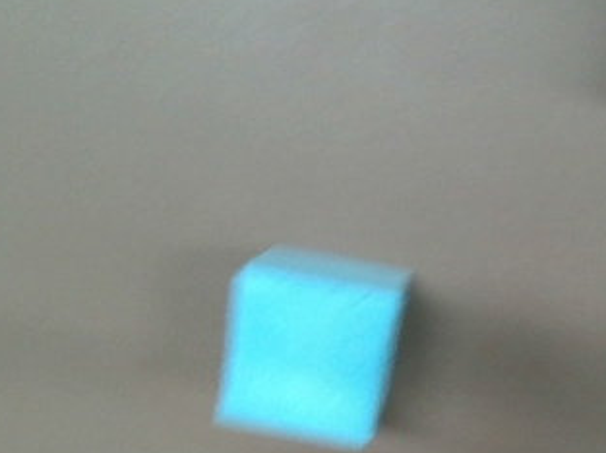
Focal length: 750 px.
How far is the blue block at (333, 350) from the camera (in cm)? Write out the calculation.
Actual size ≈ 6.5 cm
Edges: (227, 330), (392, 362)
Size in pixels = √((392 - 227)² + (362 - 330)²) = 168 px
Depth = focal length × actual size / size in pixels = 750 × 6.5 / 168 = 29.0 cm
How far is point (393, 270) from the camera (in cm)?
33.8
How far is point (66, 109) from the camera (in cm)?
33.7
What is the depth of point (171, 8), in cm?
32.3
